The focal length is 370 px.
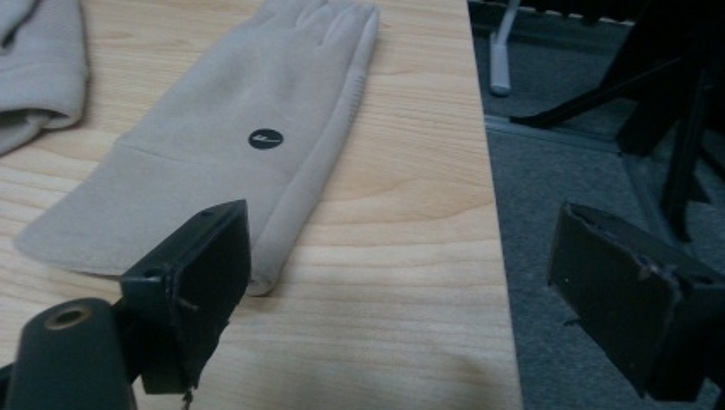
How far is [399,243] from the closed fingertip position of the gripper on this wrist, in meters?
0.034

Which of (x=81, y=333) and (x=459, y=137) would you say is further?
(x=459, y=137)

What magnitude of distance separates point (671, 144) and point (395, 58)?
1.417 m

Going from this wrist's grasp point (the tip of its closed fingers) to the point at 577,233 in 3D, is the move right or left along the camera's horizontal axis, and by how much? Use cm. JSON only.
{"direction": "right", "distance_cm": 3.8}

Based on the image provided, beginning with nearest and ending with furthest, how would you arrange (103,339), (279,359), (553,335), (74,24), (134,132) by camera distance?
(103,339), (279,359), (134,132), (74,24), (553,335)

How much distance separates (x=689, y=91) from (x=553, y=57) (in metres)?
0.723

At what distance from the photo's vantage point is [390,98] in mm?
211

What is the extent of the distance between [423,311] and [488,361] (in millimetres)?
25

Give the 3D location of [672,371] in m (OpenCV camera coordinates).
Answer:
(0.052, 0.028, 0.062)

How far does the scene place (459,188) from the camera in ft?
0.550

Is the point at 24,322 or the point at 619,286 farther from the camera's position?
the point at 24,322

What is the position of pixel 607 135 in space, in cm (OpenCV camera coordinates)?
(82.4, -23.1, 123.7)

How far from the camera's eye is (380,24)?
27.7 centimetres

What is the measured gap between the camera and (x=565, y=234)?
8.5 centimetres

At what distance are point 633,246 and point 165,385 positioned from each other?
9.0 centimetres

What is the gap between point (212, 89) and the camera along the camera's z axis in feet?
0.586

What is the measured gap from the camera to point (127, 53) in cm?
22.5

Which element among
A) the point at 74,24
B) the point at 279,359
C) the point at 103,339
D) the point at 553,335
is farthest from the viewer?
the point at 553,335

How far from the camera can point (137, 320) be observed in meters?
0.063

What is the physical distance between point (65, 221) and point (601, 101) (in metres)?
1.338

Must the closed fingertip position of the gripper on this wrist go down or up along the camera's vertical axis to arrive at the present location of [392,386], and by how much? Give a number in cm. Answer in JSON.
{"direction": "down", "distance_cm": 4.8}

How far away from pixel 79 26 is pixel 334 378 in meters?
0.262

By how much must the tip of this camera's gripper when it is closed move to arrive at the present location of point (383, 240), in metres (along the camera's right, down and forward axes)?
(0.000, 0.007, 0.033)

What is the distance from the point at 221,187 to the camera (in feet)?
0.469

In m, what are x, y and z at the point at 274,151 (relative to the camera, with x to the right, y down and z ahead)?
(-0.037, -0.023, 0.158)

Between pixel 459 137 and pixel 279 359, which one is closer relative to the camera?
pixel 279 359

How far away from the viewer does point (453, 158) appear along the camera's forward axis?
18.1 centimetres
